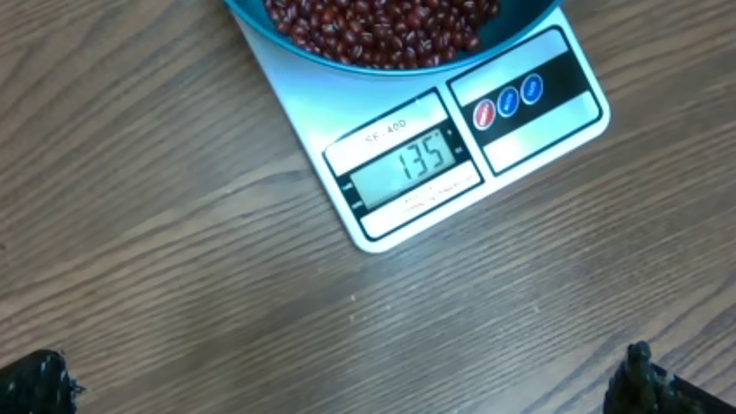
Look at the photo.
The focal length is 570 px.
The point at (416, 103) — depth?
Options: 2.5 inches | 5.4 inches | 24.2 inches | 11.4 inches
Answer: 11.4 inches
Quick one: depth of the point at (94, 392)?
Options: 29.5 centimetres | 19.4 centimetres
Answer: 29.5 centimetres
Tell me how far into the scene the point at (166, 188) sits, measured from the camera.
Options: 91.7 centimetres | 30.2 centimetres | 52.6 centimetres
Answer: 30.2 centimetres
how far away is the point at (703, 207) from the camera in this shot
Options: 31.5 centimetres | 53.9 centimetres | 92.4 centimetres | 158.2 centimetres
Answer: 31.5 centimetres
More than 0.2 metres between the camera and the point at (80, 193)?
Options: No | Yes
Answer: Yes
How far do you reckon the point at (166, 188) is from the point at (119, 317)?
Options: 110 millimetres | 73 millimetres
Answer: 73 millimetres
